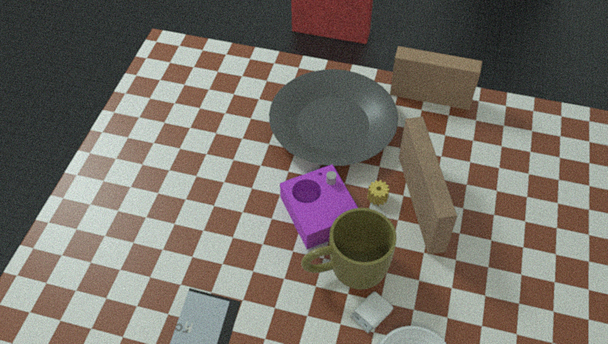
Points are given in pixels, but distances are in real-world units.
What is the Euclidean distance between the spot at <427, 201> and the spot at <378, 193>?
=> 79mm
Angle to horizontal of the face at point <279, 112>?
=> 29°
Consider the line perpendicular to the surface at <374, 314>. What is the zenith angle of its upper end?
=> 0°
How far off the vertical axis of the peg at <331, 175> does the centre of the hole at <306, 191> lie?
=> 35mm
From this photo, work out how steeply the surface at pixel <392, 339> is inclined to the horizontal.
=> 52°
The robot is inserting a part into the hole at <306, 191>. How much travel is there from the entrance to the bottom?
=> 23mm
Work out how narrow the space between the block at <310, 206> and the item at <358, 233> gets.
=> 8mm
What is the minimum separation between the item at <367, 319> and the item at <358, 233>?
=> 8mm
